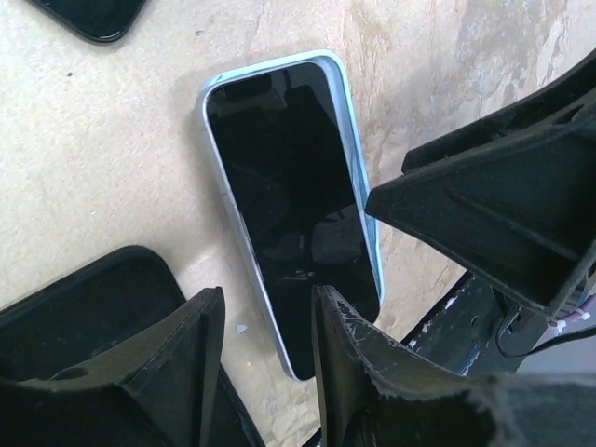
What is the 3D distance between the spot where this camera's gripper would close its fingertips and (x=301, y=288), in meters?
0.057

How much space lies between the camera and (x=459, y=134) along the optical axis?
0.190m

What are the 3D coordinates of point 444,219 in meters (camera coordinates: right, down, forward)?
(0.058, -0.002, 0.161)

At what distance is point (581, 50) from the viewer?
337mm

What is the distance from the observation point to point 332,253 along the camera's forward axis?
209 mm

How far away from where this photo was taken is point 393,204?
169 mm

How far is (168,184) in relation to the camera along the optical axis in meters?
0.170

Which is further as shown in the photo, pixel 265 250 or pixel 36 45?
pixel 265 250

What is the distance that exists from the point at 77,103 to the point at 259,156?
0.073 m

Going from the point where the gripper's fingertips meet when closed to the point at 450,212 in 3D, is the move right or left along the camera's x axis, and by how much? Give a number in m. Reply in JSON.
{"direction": "right", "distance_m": 0.070}

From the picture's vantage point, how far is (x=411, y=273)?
0.882ft

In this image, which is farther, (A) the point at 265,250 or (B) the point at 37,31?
(A) the point at 265,250

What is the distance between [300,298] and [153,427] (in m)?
0.138

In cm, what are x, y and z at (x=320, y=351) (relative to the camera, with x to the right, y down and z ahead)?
(0.7, 4.0, 12.4)

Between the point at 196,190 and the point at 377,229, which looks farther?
the point at 377,229

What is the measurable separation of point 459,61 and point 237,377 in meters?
0.233

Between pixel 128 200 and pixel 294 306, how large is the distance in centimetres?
9.4

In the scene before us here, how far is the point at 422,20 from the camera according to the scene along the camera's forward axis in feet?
0.763

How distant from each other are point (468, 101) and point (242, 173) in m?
0.177

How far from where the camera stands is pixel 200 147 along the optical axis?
17.5cm

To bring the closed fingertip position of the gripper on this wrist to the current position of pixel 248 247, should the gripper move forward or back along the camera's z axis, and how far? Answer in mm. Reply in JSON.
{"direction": "forward", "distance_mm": 37}

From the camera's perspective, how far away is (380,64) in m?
0.221

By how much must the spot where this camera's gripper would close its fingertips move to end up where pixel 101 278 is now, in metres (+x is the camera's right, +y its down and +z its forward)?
(-0.067, -0.004, 0.009)

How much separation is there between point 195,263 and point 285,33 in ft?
0.377

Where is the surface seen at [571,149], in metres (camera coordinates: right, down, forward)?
(0.087, -0.023, 0.128)

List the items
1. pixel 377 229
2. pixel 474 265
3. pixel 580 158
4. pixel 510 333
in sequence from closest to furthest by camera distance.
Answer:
pixel 580 158 → pixel 474 265 → pixel 377 229 → pixel 510 333

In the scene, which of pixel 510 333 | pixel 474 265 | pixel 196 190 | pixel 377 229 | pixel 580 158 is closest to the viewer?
pixel 580 158
